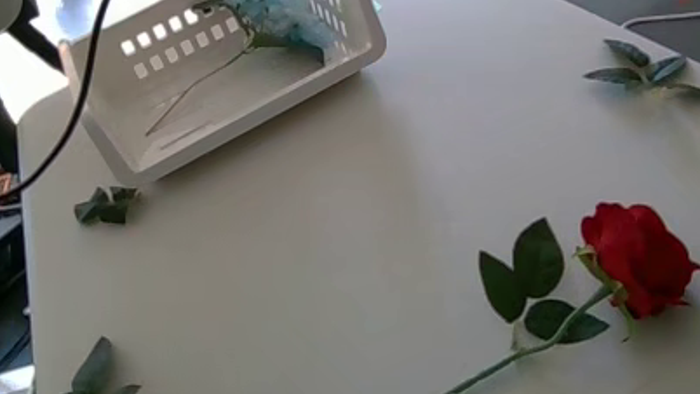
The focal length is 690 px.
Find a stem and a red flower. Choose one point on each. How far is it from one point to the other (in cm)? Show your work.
Stem: at (601, 293), depth ≈ 50.9 cm
Red flower: at (653, 269), depth ≈ 48.2 cm
Gap across the image ≈ 3.6 cm
Depth gap = 50.9 - 48.2 = 2.7 cm
Straight-line distance = sqrt(gap across the image^2 + depth gap^2) = sqrt(3.6^2 + 2.7^2) = 4.5 cm
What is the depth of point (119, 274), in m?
0.713
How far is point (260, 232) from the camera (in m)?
0.702
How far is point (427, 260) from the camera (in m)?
0.612
